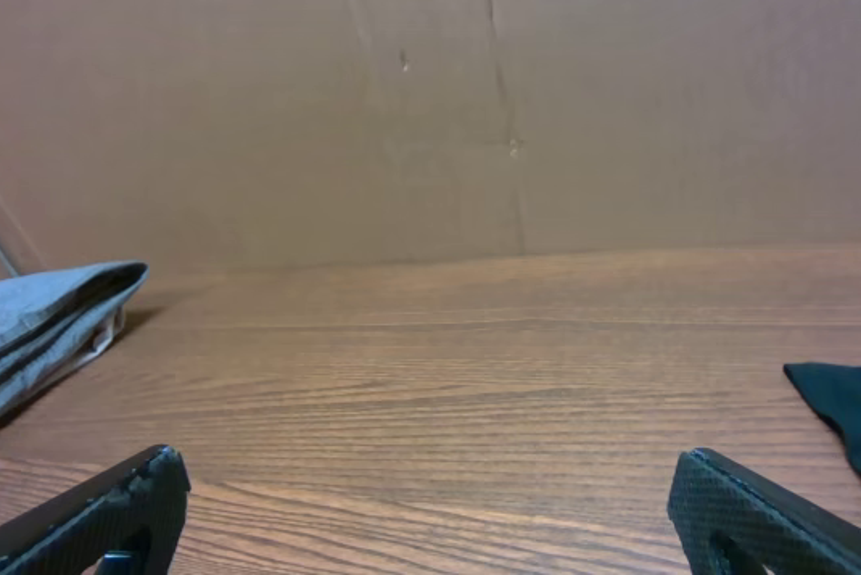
Tell me which way, left or right, the TCP should go for the black garment seen at (x=853, y=395).
right
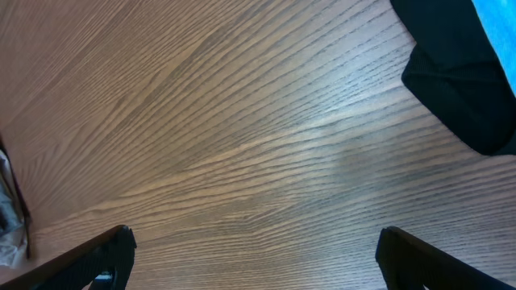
Tell me which way, left or right, the TCP should go for the black garment seen at (x=454, y=76).
right
